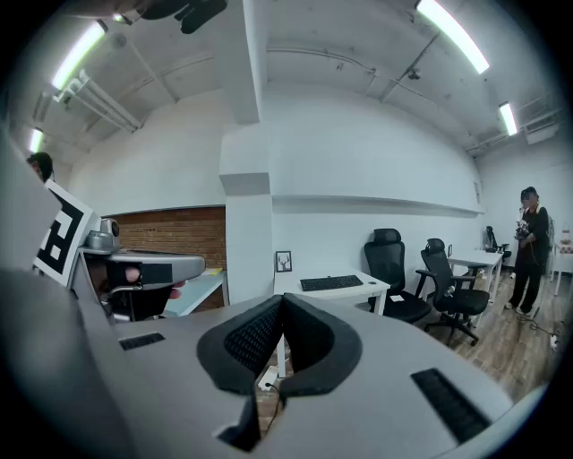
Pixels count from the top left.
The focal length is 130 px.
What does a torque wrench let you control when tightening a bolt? How much torque is applied
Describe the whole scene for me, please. It's a fisheye view of a white-walled office with a wood-look floor, white desks, black office chairs and strip lights on the ceiling. A person in dark clothes and a cap stands on the right, and part of another person can be seen at the left edge behind a handheld device with a black-and-white marker. The dark jaws of a gripper fill the bottom middle.
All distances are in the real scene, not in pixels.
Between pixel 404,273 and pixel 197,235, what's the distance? 2.268m
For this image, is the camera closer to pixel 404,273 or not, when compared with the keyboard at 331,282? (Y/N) N
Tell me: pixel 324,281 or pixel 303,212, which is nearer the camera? pixel 324,281
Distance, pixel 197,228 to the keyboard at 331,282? 1.365m
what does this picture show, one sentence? A wide fisheye shot from a gripper's camera of a bright office with white desks, black chairs and a person standing on the right.
